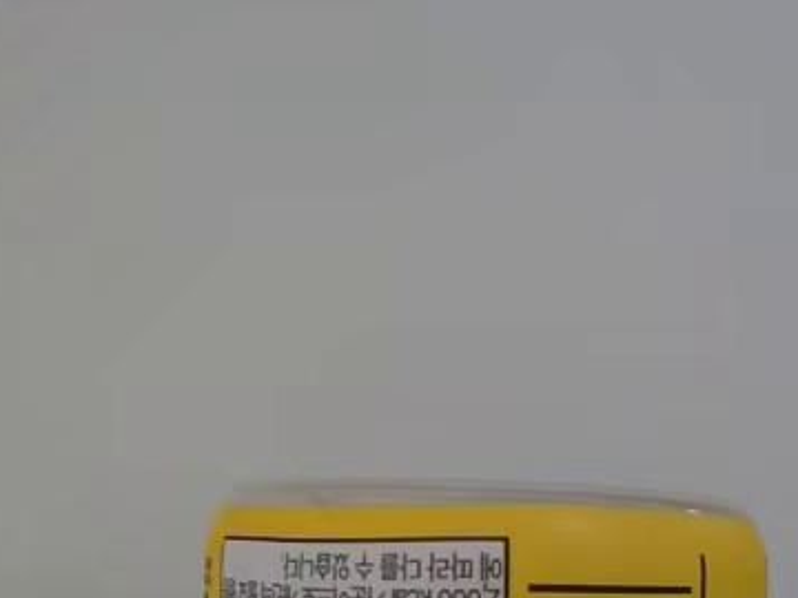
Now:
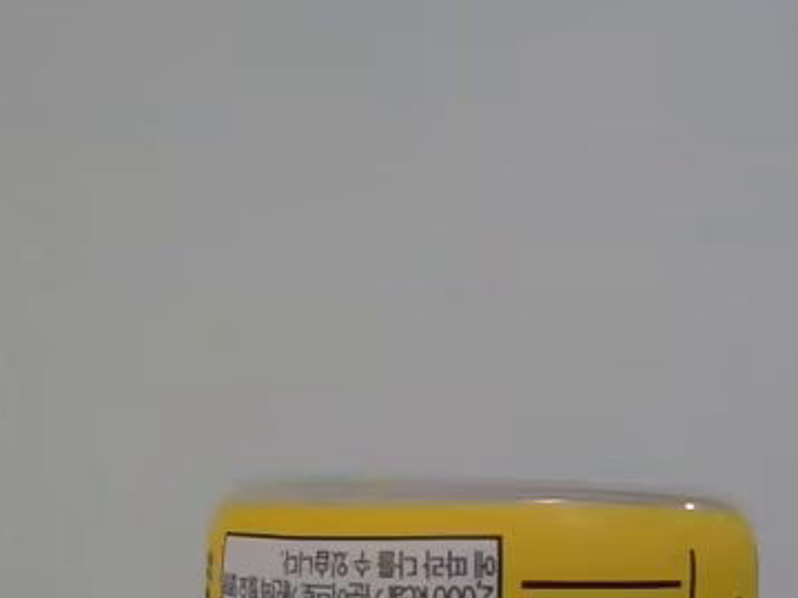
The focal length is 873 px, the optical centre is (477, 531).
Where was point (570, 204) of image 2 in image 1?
[612, 139]
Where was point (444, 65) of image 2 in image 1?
out of view
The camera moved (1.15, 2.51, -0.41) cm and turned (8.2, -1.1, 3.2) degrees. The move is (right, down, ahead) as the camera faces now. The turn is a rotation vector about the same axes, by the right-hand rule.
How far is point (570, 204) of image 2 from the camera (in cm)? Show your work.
Match in image 1: (612, 139)
Lens distortion: small
Corrected for the turn = (612, 139) rotated by (-8.2, 1.1, -3.2) degrees = (604, 273)
Disparity in y = 273 − 204 = 69 px
Pixels from centre = 273 − 531 = -258 px
Depth = (focal length × move down − pixels from centre × move ahead) / disparity = (873 × 2.51 − (-258) × (-0.41)) / 69 = (2191.23 − 105.78) / 69 = 2085.45 / 69 = 30.2 cm
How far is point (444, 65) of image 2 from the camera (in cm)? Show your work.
Match in image 1: out of view, so can't triangulate
Depth by eye ≈ 28.7 cm
